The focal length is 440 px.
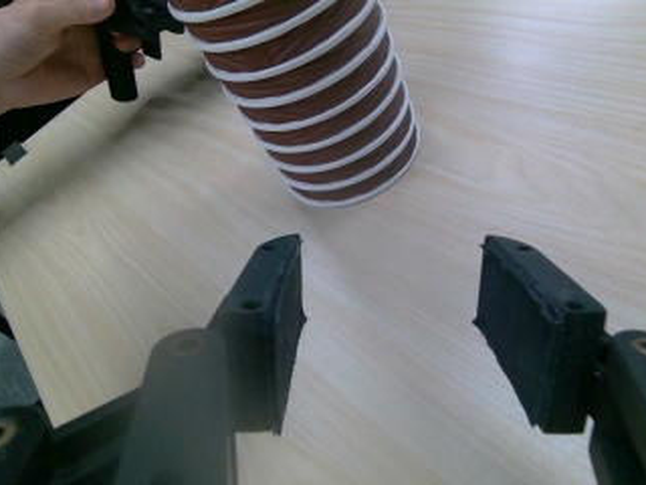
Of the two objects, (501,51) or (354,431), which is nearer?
(354,431)

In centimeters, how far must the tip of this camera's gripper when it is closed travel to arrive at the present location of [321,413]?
9.7

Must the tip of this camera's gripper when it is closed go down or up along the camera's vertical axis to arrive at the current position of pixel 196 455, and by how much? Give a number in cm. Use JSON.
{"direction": "down", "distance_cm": 1.8}

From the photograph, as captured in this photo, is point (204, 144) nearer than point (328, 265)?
No

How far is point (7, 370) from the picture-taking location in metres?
1.341

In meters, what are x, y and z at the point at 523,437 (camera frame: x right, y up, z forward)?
(0.070, -0.068, 0.147)

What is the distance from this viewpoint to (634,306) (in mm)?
156

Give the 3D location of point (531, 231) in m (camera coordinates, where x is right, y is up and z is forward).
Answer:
(0.094, 0.005, 0.191)

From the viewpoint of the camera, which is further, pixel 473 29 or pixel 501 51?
pixel 473 29

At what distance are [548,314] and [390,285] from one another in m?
0.133

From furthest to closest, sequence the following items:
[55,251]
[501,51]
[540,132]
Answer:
[55,251] > [501,51] > [540,132]

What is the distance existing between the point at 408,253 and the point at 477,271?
0.035m

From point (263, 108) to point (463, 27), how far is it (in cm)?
18.8

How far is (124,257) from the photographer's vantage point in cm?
29.9

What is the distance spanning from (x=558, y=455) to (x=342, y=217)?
0.149m

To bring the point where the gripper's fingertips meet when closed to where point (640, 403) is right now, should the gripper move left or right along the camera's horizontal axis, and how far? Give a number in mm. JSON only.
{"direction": "right", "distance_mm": 25}

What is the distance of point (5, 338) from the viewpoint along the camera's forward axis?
1434 millimetres

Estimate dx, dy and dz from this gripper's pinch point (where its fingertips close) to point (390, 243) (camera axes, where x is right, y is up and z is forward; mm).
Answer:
(18, 6, 107)

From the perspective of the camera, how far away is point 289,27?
168 millimetres

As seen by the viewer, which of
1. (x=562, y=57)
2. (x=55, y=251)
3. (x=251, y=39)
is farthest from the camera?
(x=55, y=251)

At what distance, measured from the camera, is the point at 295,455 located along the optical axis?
0.176 m

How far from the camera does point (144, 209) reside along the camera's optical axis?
1.063ft

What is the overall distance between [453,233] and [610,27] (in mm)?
168

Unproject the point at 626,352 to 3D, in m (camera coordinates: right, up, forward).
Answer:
(0.046, -0.017, 0.063)

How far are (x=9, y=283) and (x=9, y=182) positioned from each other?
16.0 centimetres

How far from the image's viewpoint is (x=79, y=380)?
0.815 feet

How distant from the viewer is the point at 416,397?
170mm
